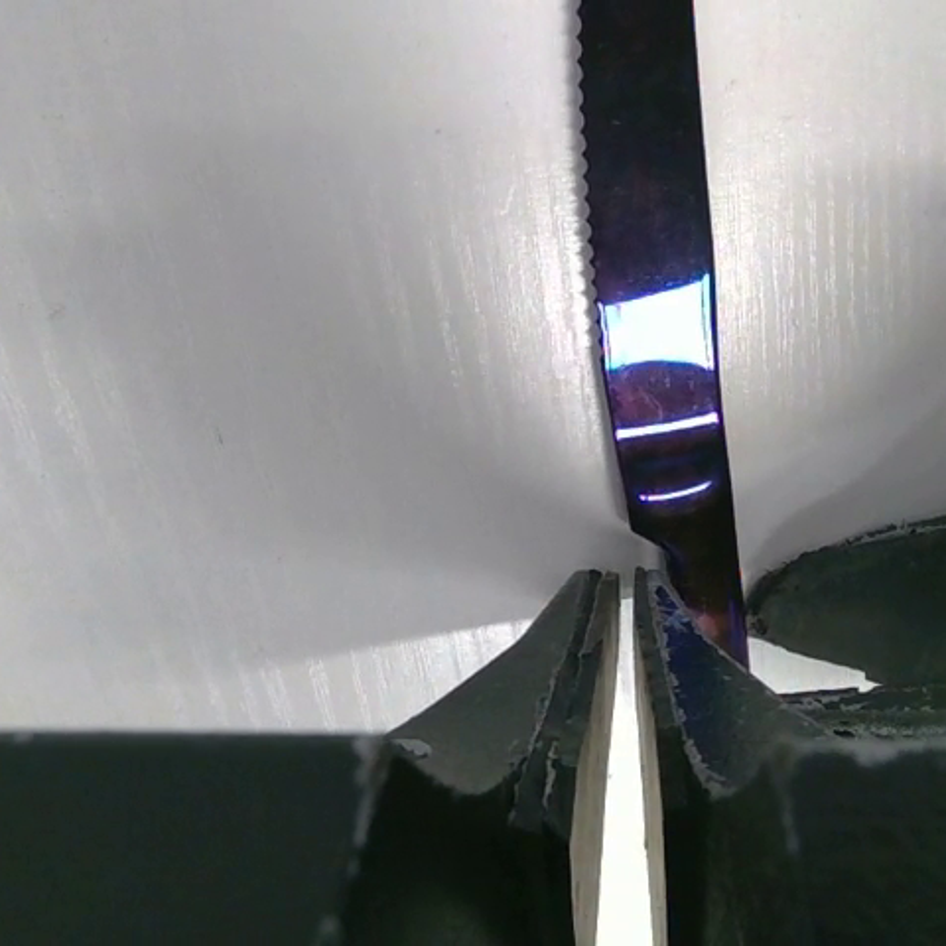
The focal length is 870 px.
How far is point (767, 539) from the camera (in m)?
0.154
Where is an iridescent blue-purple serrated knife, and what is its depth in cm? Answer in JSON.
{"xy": [643, 117], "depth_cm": 12.8}
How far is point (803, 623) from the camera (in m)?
0.154
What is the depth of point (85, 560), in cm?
13.2
